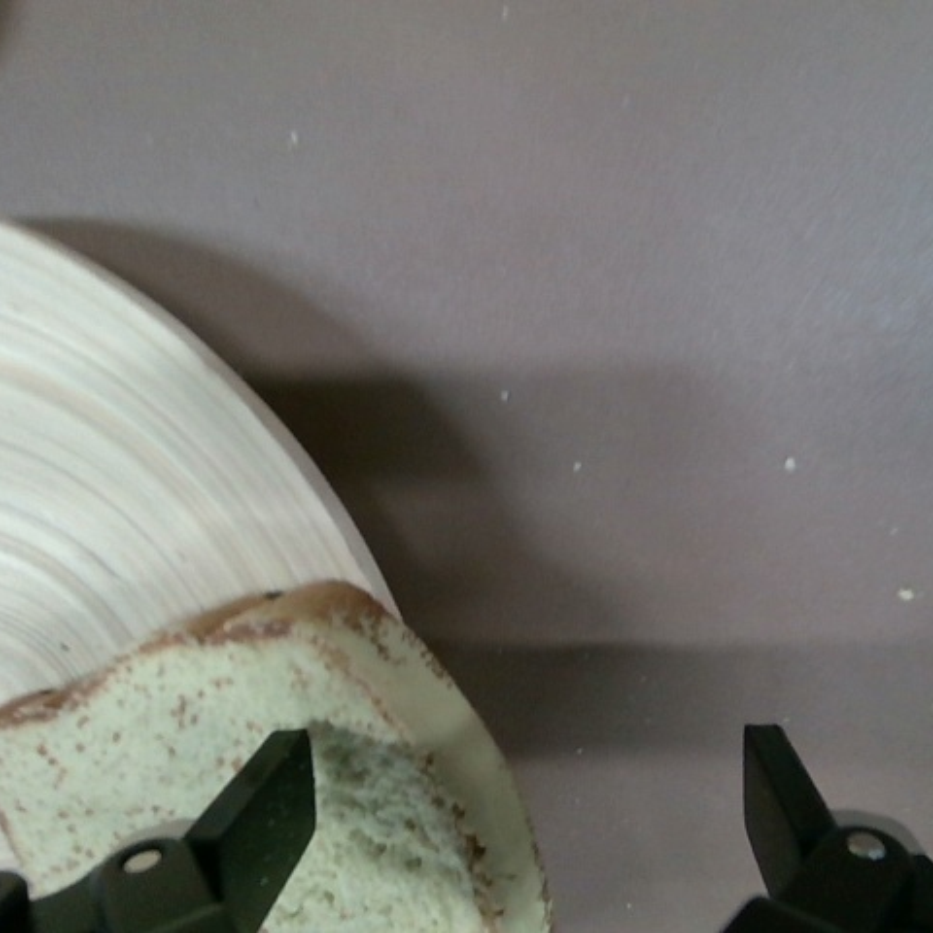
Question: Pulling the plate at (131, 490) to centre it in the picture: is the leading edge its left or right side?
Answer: Right

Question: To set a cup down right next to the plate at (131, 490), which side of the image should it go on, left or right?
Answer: Left

